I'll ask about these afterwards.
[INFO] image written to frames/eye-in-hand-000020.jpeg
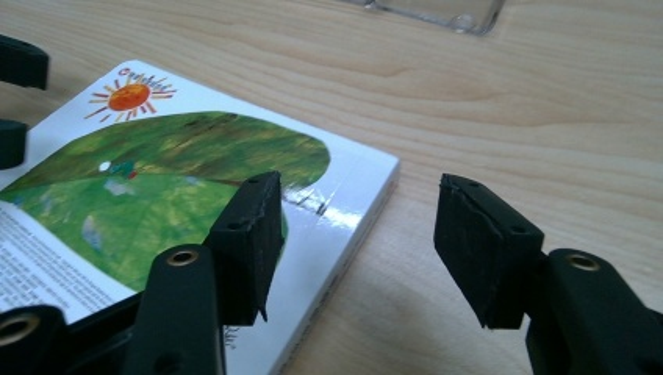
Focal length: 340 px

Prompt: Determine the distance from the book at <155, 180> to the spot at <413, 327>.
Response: 123 mm

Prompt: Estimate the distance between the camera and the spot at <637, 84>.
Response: 177 mm

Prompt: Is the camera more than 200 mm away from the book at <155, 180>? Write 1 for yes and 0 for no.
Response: 0

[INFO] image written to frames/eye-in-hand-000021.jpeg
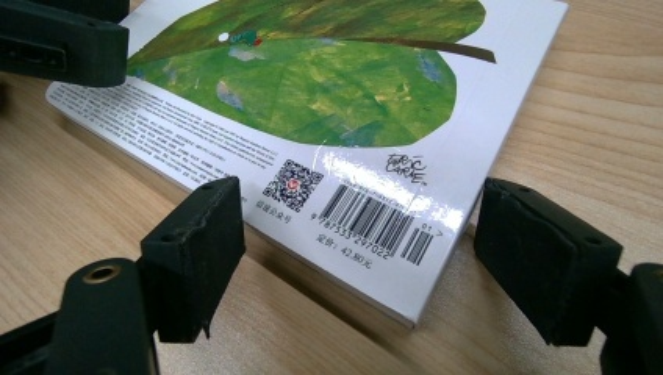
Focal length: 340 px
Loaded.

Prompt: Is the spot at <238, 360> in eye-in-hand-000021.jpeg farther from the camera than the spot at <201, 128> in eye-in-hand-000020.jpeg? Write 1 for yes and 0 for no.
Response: 0

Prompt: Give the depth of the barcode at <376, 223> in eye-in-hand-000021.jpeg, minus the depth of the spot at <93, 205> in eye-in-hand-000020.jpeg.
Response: -58 mm

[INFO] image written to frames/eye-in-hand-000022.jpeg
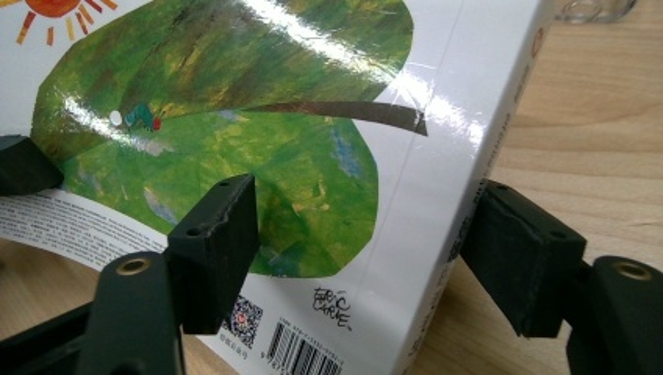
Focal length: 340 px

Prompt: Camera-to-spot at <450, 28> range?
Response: 79 mm

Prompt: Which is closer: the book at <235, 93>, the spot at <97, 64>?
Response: the book at <235, 93>

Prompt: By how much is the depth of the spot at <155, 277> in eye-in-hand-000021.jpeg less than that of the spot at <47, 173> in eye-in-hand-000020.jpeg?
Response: 97 mm

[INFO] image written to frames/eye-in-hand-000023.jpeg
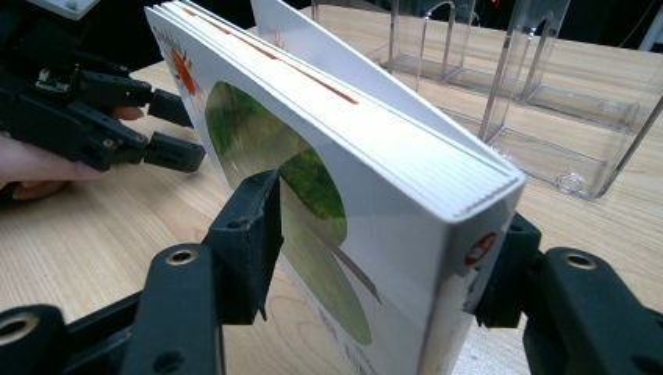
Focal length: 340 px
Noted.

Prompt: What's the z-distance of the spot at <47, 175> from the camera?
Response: 222 mm

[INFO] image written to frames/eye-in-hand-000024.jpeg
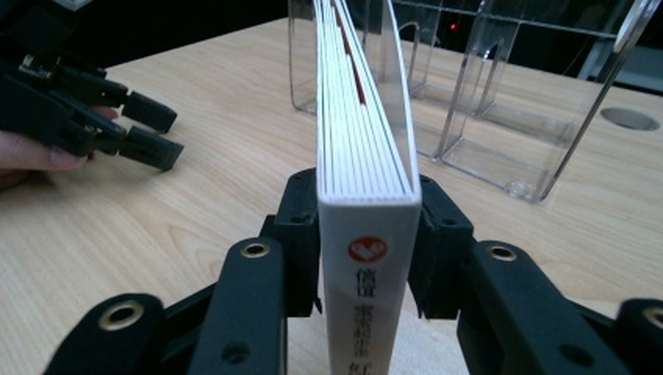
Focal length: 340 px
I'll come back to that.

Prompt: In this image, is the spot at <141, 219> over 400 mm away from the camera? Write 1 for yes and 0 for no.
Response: 0

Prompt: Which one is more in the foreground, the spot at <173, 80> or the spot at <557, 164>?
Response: the spot at <557, 164>

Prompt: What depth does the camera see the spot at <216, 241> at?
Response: 214 mm

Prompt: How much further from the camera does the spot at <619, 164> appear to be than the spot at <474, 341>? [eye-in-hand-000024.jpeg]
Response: 212 mm

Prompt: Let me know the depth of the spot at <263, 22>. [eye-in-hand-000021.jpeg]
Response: 145 mm

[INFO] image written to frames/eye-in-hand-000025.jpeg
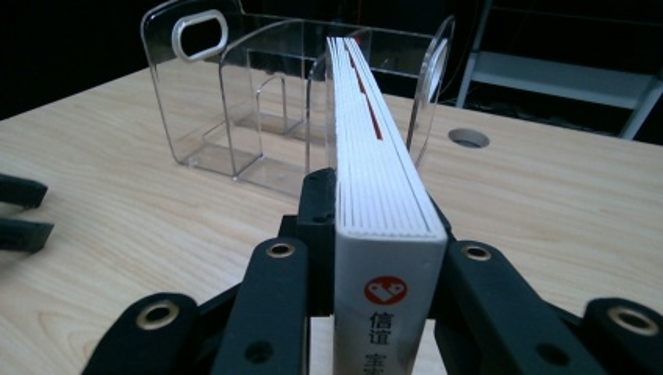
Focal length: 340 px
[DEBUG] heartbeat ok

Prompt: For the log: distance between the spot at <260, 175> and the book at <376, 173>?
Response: 278 mm

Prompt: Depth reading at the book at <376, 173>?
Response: 78 mm

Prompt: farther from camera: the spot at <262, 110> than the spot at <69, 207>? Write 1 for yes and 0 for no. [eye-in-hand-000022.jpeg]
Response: 0

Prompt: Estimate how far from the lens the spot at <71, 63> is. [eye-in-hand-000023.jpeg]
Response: 226 mm

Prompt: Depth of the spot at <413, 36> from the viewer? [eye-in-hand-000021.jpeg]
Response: 120 mm

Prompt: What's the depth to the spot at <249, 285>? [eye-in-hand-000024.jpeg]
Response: 61 mm

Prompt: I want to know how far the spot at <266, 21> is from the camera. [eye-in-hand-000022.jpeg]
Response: 98 mm

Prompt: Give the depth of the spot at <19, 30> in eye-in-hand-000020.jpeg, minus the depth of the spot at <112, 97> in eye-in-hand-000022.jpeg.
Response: 137 mm

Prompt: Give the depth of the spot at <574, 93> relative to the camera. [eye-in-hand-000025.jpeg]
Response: 1538 mm

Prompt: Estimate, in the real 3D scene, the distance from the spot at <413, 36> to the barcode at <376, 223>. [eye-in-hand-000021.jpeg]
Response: 72 mm

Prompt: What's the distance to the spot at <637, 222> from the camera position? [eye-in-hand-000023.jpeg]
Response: 199 mm

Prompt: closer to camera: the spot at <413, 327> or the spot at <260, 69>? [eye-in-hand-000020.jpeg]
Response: the spot at <413, 327>

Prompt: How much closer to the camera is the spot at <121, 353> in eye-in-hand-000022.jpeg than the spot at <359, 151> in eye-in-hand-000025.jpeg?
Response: 42 mm

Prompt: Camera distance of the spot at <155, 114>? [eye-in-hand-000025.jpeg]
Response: 455 mm

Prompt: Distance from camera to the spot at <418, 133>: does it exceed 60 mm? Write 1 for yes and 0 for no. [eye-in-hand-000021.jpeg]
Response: 1

